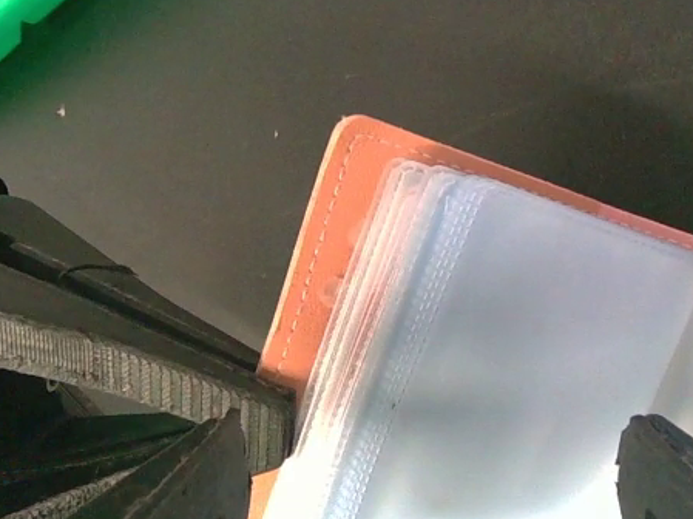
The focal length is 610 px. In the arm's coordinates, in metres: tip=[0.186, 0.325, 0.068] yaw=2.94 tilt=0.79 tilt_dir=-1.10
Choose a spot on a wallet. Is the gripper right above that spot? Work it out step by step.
Wallet: at (479, 320)
Spot straight below the gripper: (488, 430)
Gap right in the image ≈ 0.001 m
Gap up in the image ≈ 0.021 m
Image right, in the arm's axes = (cos(yaw), sin(yaw)) = (cos(2.94), sin(2.94)) = (-0.980, 0.200)
Image up, in the arm's axes = (-sin(yaw), cos(yaw)) = (-0.200, -0.980)
Move = gap right · image right + gap up · image up = 0.001 · (-0.980, 0.200) + 0.021 · (-0.200, -0.980) = (-0.005, -0.020) m
Target = tip + move = (0.186, 0.325) + (-0.005, -0.020) = (0.181, 0.305) m
Distance to move = √((-0.005)² + (-0.020)²) = 0.021 m
Lined up (within 0.02 m)? 0.021 ≥ 0.02, so no
